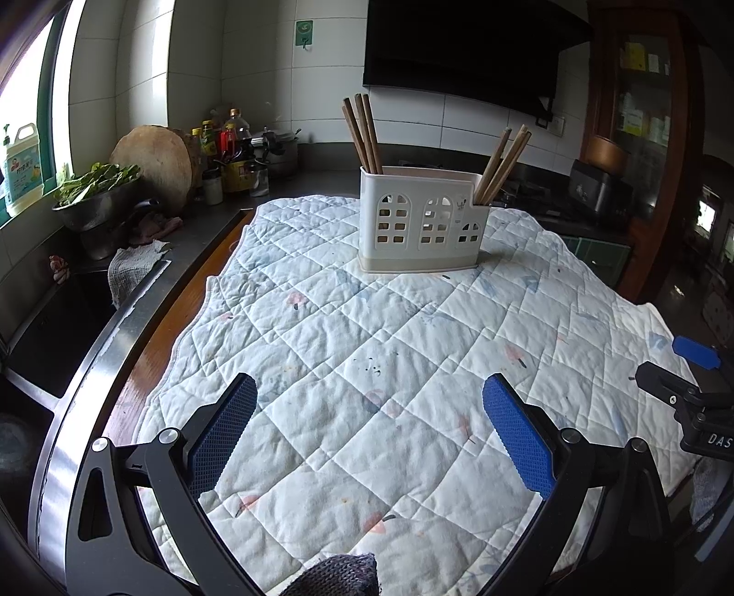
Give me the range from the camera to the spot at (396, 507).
6.2 in
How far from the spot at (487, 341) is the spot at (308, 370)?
7.7 in
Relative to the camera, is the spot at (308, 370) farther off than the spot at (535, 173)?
no
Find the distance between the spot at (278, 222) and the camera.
21.9 in
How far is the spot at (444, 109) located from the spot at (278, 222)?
37.2 in
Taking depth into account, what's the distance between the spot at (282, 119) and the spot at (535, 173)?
48.2 in
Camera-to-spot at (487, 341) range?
11.7 in
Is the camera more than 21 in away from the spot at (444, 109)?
yes
